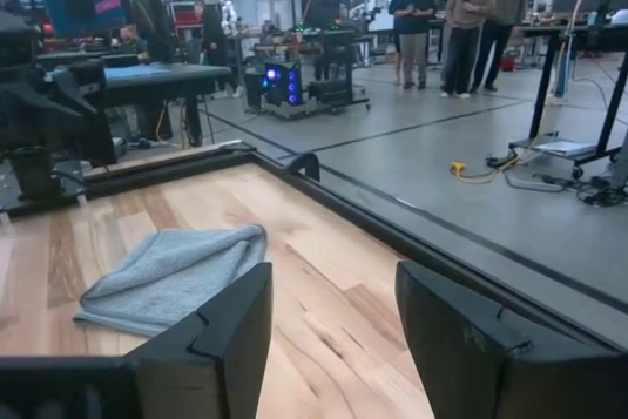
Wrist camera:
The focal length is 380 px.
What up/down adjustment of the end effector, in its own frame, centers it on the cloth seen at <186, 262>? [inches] 5.7 in down
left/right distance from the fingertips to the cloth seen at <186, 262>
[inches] 5.2 in to the left
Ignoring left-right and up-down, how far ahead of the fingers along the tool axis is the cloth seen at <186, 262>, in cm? 27.2 cm
